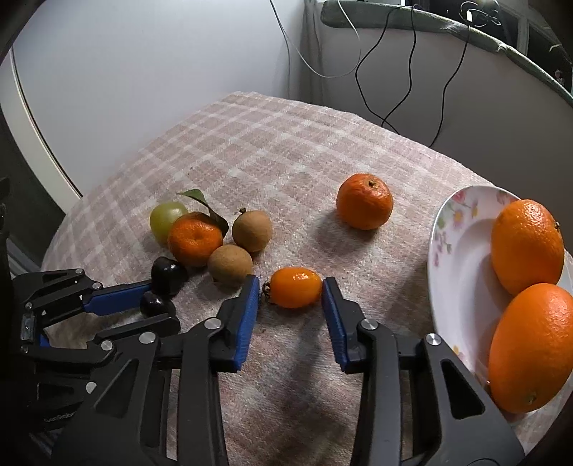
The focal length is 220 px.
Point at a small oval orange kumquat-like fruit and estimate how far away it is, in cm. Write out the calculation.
Pixel: (293, 287)
Opposite edges: (295, 266), (295, 308)
Size in the image = 308 - 266 = 42 px
Actual size ≈ 2.3 cm
Depth = focal length * actual size / size in the image = 220 * 2.3 / 42 = 12.0 cm
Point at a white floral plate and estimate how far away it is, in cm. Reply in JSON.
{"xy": [468, 300], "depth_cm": 10.2}
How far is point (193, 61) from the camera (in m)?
0.28
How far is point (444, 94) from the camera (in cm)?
31.8
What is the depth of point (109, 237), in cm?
16.8
